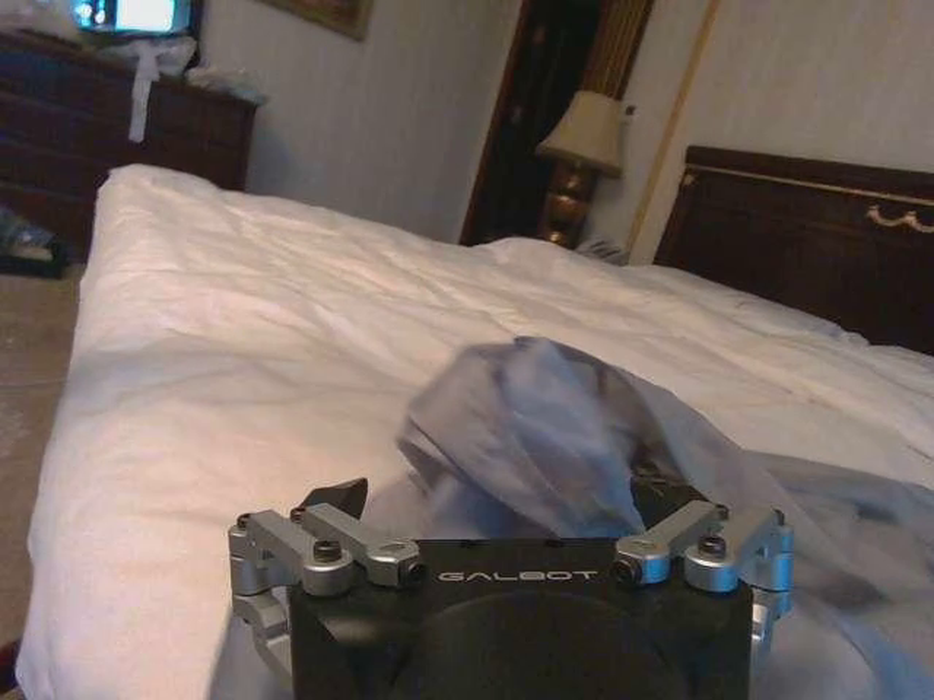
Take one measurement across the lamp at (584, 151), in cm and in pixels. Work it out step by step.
Actual size: about 67.3 cm
Opposite edges: (538, 223), (617, 101)
Size in the image = sqrt((617 - 538)^2 + (223 - 101)^2) = 145 px
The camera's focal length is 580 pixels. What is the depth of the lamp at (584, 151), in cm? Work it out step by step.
Distance from the camera = focal length * actual size / size in the image = 580 * 67.3 / 145 = 269.2 cm
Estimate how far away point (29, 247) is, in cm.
248.7
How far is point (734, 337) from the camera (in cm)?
119.3
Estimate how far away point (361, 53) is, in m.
3.340
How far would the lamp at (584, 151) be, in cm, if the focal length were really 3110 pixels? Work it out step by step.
Distance from the camera = focal length * actual size / size in the image = 3110 * 67.3 / 145 = 1443.5 cm
